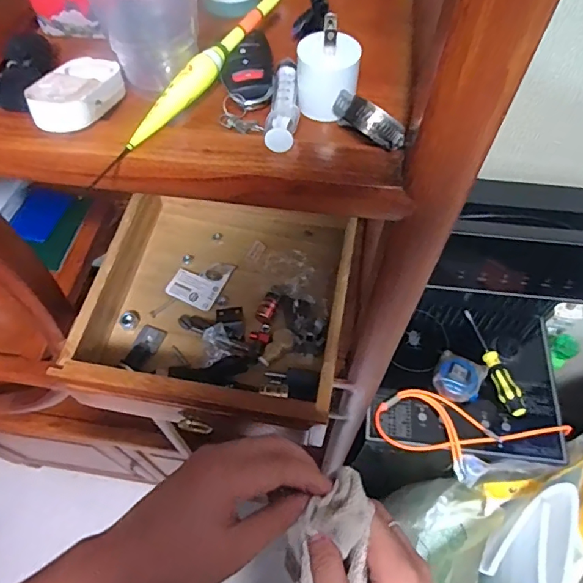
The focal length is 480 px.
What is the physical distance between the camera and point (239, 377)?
1.480ft

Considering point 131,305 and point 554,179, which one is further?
point 554,179

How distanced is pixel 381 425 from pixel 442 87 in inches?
27.00

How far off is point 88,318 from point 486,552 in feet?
2.180

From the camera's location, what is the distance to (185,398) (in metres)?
0.395

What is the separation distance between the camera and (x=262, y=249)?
1.707ft

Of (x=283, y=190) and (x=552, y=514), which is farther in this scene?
(x=552, y=514)

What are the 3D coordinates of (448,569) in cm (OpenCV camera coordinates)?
(27.4, 48.7, 83.8)

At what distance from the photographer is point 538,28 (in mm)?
167

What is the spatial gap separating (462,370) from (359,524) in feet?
1.874

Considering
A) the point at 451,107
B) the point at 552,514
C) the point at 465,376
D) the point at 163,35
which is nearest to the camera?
the point at 451,107

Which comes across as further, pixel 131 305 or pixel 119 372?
pixel 131 305

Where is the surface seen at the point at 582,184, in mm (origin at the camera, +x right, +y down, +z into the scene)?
(421, -154, 693)

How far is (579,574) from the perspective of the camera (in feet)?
2.477

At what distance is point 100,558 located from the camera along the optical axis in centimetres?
28.8

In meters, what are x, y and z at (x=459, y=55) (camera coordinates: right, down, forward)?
(0.063, -0.088, 0.179)

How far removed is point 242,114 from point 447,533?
2.884ft

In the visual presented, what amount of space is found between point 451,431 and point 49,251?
0.707 m

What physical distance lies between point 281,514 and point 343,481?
45 mm

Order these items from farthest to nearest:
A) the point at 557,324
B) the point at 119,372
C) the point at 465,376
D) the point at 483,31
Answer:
the point at 557,324 > the point at 465,376 > the point at 119,372 > the point at 483,31

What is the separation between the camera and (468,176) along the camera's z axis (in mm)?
230

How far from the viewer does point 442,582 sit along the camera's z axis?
2.716 feet

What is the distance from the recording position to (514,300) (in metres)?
0.913
